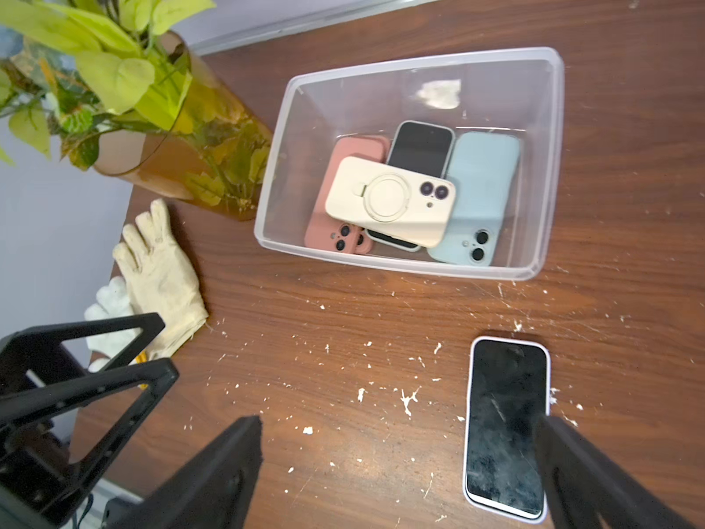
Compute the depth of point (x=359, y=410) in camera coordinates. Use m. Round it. around 0.35 meters
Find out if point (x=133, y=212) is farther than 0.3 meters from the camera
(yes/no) yes
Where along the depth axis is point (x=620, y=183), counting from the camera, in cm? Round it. around 28 centimeters
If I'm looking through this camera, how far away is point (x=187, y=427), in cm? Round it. around 45 centimeters
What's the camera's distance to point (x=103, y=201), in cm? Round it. around 65 centimeters
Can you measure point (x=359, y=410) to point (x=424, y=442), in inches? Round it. around 3 inches
